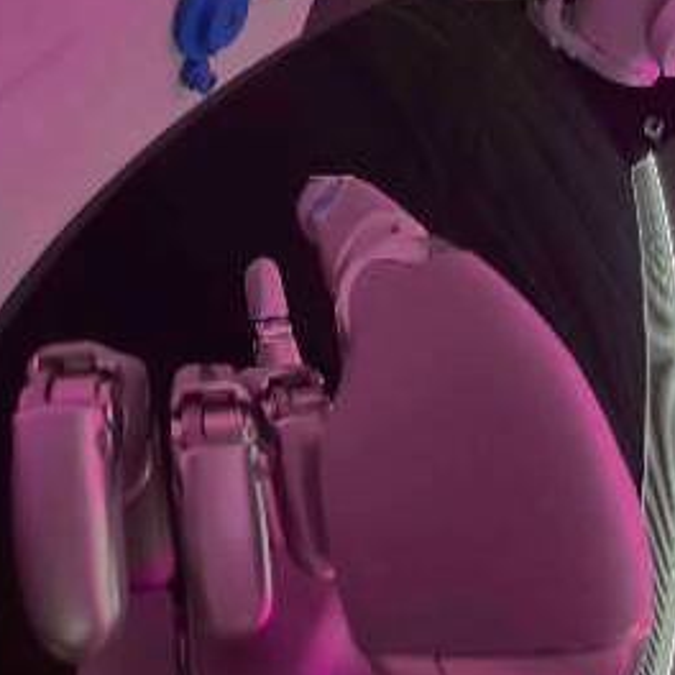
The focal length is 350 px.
How far away does the disc near x=213, y=3 sit from the point where this was shot (centimeters)?
=> approximately 17 centimetres
Which is the closer of the two, the surface at x=609, y=262 or the surface at x=256, y=65?
=> the surface at x=256, y=65
What distance is the surface at x=90, y=95 from the camera at (centimeters)?
=> approximately 15 centimetres
What depth does the camera see the surface at x=609, y=118 at (centimeters)?
=> approximately 180 centimetres
Compute the depth of the surface at x=530, y=251 in camera coordinates. I need it in centimeters.
=> approximately 101 centimetres
Estimate the distance that separates the surface at x=256, y=65 and the surface at x=607, y=369. I need it in centimeters.
=> approximately 140 centimetres
